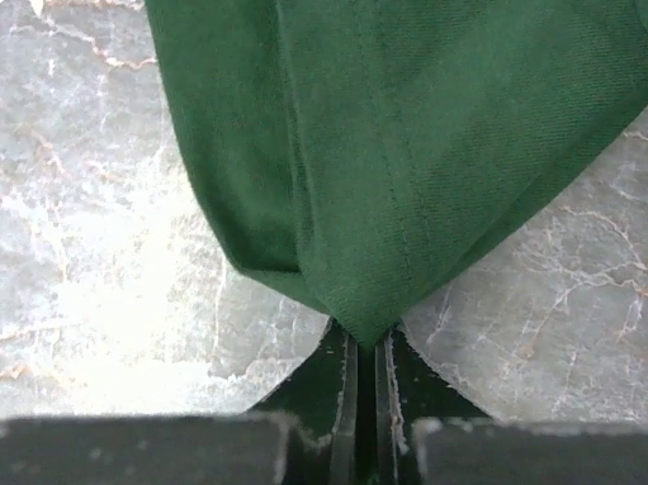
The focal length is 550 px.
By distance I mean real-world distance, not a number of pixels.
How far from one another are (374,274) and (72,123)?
0.094m

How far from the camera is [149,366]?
158mm

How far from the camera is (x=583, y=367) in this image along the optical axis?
149 millimetres

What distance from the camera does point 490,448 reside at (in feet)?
0.104

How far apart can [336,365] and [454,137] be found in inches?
2.54

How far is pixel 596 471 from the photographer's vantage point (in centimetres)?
3.0

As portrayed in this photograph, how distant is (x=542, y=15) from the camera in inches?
5.19

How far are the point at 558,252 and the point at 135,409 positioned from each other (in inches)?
5.02

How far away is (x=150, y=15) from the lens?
0.150 meters

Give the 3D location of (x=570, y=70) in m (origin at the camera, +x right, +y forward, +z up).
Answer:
(0.061, 0.132, 0.043)

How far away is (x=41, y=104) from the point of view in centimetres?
15.7

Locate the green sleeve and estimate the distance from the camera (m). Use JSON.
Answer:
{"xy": [400, 138], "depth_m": 0.134}

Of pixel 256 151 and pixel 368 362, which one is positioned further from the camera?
pixel 256 151

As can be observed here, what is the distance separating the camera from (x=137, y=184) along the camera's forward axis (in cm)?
15.6

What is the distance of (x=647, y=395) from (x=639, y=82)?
87 mm

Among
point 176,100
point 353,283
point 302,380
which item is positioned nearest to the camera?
point 302,380

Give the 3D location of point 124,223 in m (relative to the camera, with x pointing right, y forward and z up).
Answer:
(-0.054, 0.157, 0.005)
